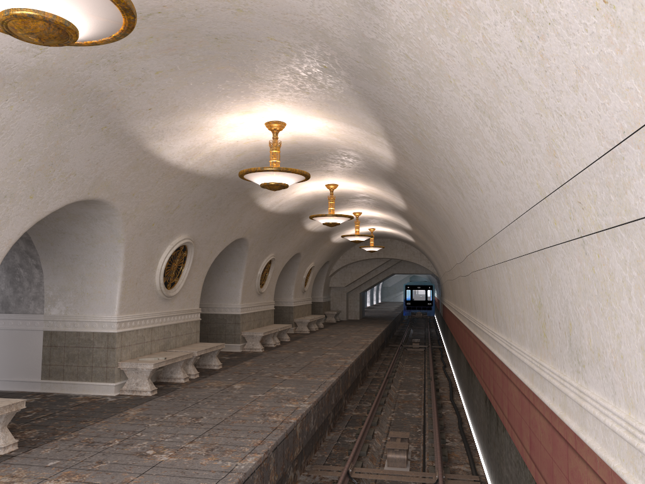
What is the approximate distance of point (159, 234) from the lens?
9447 mm

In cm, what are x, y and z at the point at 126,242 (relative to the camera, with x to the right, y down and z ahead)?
(-302, 0, 863)

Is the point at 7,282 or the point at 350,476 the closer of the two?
the point at 350,476

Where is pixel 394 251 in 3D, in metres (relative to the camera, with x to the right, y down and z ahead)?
(3.43, 0.46, 26.56)

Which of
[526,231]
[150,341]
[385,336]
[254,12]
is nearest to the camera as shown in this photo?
[526,231]

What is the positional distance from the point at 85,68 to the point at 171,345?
257 inches

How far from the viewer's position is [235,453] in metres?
5.77

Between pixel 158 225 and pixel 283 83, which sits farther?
pixel 158 225

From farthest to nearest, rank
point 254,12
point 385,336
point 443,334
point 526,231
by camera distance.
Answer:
1. point 443,334
2. point 385,336
3. point 254,12
4. point 526,231

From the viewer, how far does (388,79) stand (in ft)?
15.1

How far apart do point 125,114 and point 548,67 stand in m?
5.35

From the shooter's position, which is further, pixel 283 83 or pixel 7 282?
pixel 7 282

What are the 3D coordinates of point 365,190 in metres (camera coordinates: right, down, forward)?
(1.00, -1.19, 12.91)

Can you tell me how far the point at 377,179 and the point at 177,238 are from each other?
3.91m

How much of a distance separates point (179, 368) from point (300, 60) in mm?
6565

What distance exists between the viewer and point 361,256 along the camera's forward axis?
26.8 m

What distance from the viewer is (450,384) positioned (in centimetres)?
1542

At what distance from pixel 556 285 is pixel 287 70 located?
3.70m

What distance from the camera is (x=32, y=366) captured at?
9.01 metres

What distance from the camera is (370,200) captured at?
14377 mm

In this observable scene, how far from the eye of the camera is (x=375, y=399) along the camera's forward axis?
1257cm

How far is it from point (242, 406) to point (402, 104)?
199 inches

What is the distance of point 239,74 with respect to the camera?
6.07 metres
